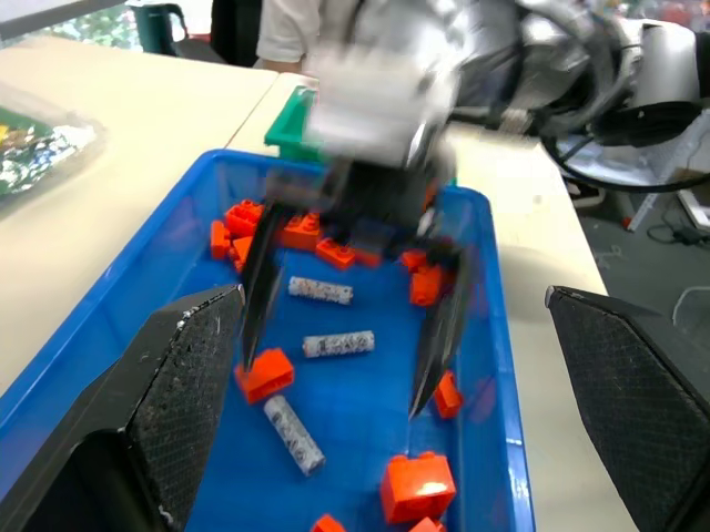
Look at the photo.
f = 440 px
**How wide is the battery at pixel [308, 457] from the gripper's point of view? Use mm.**
14 mm

**Estimate the actual length of the battery at pixel [308, 457]. Use mm.**
46 mm

